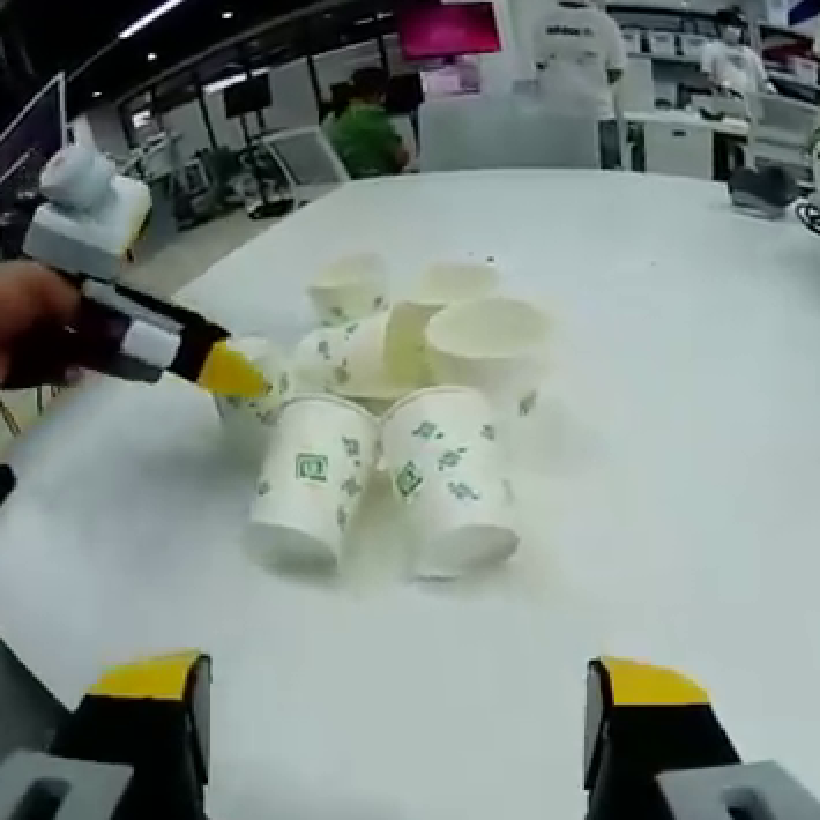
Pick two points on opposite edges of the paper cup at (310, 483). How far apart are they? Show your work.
True size ≈ 5.7 cm
Edge pixels: (261, 467), (360, 500)
Size in pixels = √((360 − 261)² + (500 − 467)²) = 104 px
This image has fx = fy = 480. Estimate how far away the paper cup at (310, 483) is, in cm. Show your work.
Distance = focal length × true size ÷ size in pixels = 480 × 5.7 ÷ 104 = 26.3 cm
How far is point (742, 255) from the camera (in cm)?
50.3
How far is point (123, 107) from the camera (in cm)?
432.3
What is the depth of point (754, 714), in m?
0.15
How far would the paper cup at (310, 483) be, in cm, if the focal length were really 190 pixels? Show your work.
Distance = focal length × true size ÷ size in pixels = 190 × 5.7 ÷ 104 = 10.4 cm
